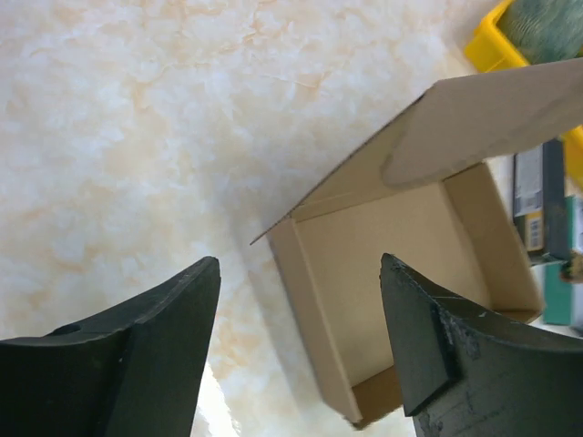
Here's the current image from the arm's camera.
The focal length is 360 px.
the box seen at <401, 246> observed depth ... 41.7 centimetres.
the box seen at <401, 246> → the spot at pixel <274, 40> length ... 29.5 centimetres.
the spot at pixel <388, 419> camera range ... 36.7 centimetres.
nearest to cam (the spot at pixel <344, 203>|the spot at pixel <447, 74>) ... The spot at pixel <344, 203>.
the spot at pixel <160, 403>–the spot at pixel <214, 186> distance ... 29.4 centimetres.
